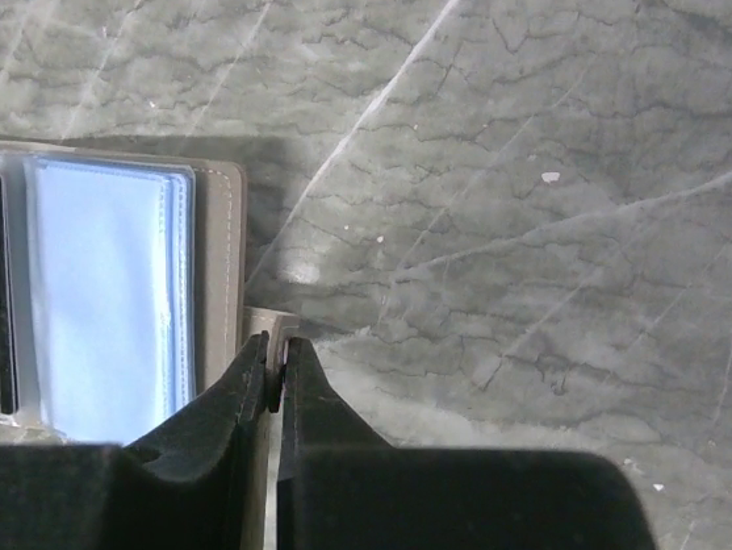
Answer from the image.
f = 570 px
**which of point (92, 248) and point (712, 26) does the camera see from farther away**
Point (92, 248).

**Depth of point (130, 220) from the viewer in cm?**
Approximately 16.1 cm.

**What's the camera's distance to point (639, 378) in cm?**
Approximately 16.8 cm.

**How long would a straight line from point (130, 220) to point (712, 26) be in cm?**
Approximately 15.8 cm.

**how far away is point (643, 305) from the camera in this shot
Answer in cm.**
Approximately 16.3 cm.

